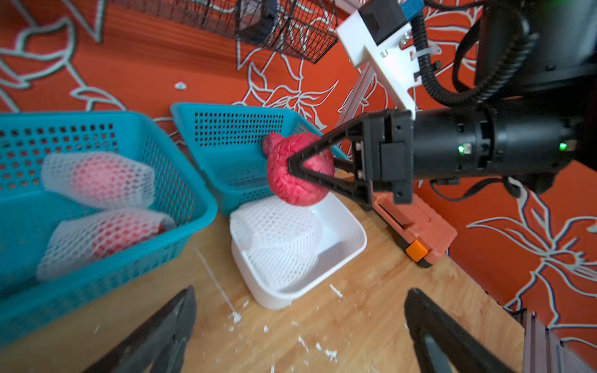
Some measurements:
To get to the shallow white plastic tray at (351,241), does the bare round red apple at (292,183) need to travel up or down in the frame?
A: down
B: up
A: down
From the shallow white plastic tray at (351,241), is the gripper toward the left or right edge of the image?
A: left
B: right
A: left
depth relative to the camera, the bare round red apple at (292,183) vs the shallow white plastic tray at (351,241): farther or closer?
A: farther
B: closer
B: closer
